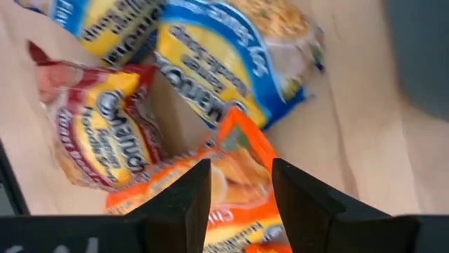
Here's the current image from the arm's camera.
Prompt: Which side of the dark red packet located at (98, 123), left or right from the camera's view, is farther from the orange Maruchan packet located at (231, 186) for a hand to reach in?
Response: Left.

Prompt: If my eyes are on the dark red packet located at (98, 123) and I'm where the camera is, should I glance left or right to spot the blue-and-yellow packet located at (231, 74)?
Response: Right.

